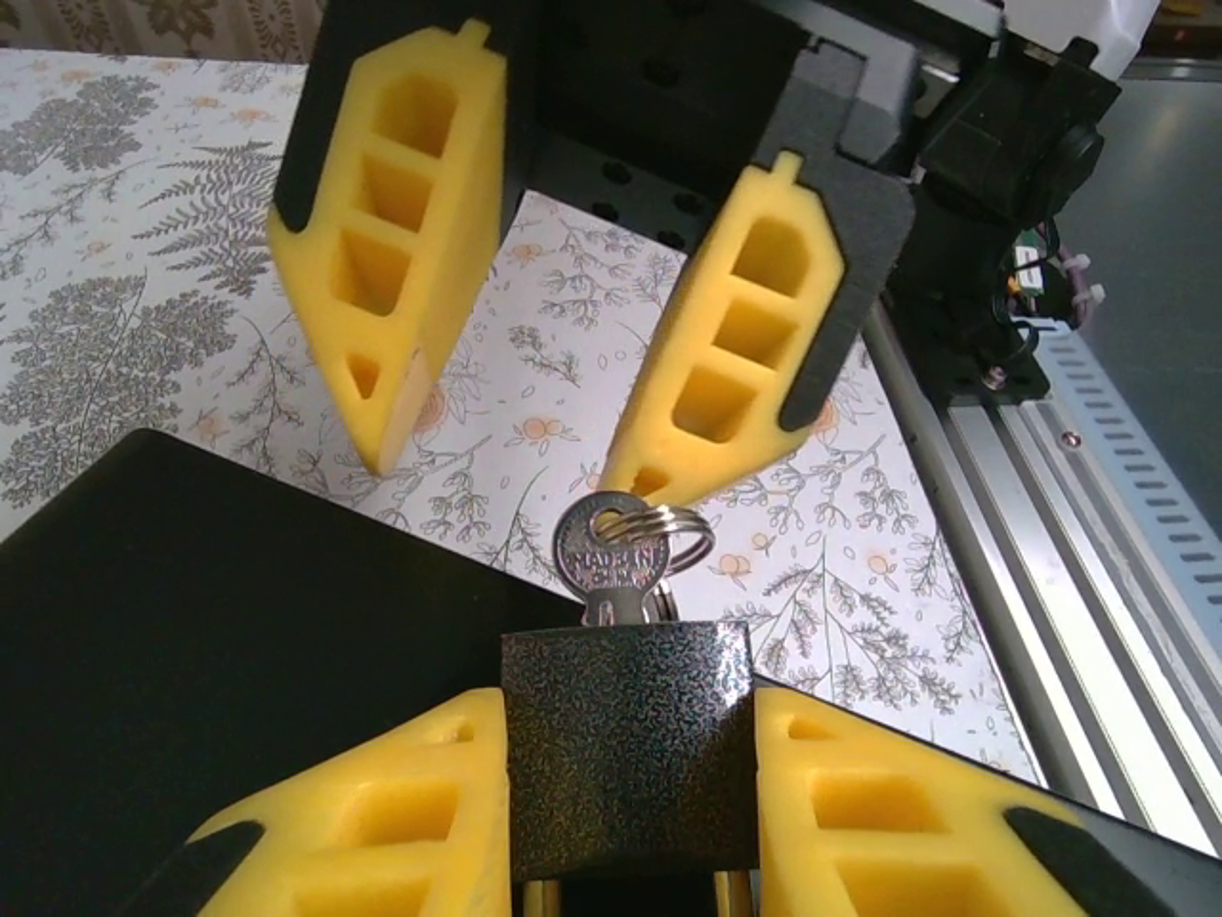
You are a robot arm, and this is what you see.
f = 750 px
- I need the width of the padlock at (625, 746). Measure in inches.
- 1.0in.
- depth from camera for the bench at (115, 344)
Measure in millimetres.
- 377mm.
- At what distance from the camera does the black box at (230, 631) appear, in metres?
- 0.110m.
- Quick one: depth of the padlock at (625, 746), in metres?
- 0.084m.
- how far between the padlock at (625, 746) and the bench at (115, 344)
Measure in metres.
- 0.400m.
